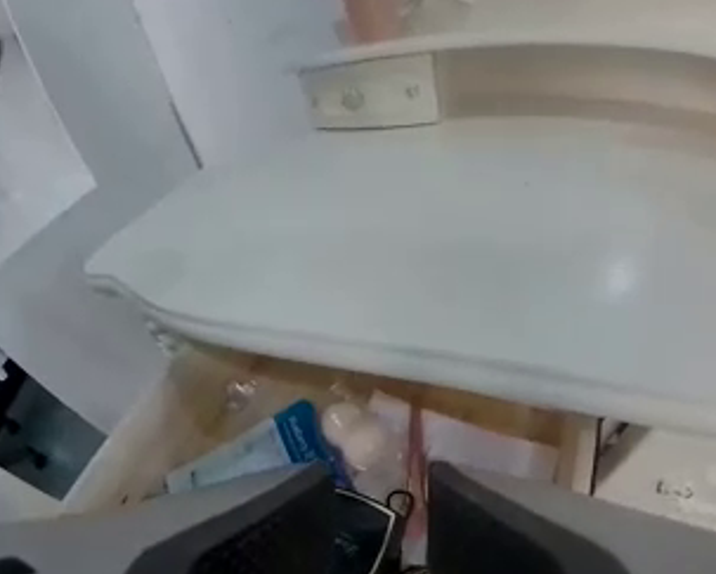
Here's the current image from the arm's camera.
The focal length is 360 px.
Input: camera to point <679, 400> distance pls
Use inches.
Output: about 4.2 in
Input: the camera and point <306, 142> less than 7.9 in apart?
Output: no
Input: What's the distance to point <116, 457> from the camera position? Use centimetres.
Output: about 23.4 cm
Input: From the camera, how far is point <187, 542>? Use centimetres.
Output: about 5.6 cm
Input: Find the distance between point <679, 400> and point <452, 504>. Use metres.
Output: about 0.104 m
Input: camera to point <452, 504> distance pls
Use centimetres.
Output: about 8.7 cm
